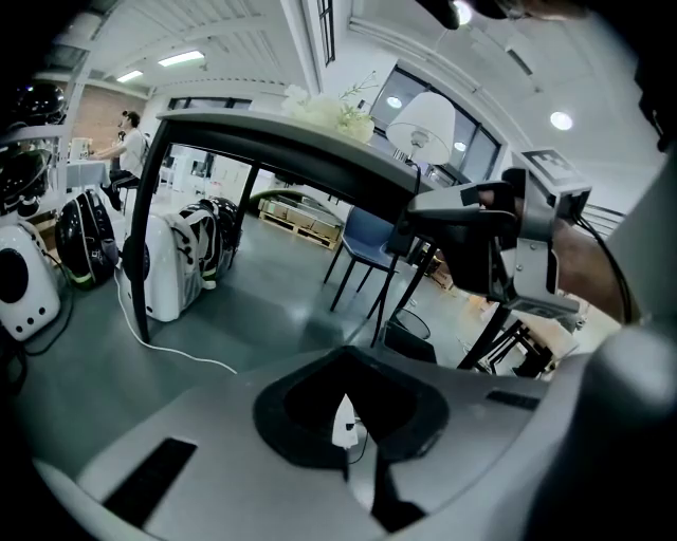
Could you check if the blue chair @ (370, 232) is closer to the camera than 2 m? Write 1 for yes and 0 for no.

1

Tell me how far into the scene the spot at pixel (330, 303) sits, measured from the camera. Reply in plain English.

The depth is 1.10 m.

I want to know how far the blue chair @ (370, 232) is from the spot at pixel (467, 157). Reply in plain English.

Roughly 4.20 m in a straight line.

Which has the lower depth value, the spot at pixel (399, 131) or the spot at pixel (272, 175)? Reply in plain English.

That would be the spot at pixel (399, 131).

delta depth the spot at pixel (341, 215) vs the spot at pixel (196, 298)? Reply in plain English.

It's 1.45 m farther away.

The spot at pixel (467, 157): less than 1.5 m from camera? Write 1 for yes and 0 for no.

0

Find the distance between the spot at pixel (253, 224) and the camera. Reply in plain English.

Estimated at 1.82 m.

